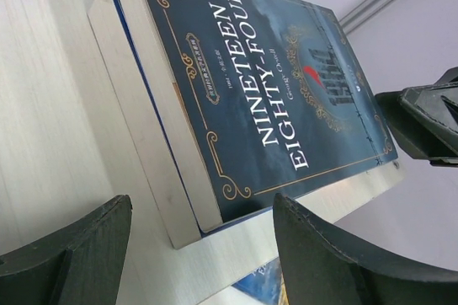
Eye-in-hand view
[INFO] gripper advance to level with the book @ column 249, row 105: 2.1 in
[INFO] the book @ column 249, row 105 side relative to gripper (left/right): Right
